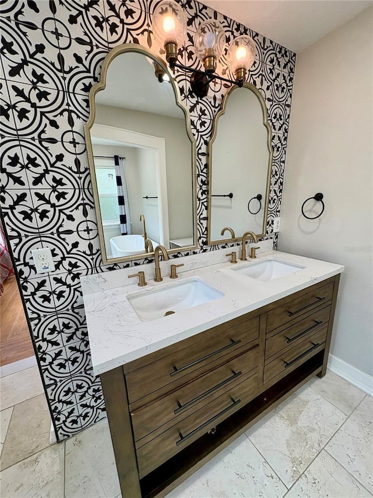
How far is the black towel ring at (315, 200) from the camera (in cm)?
161.7
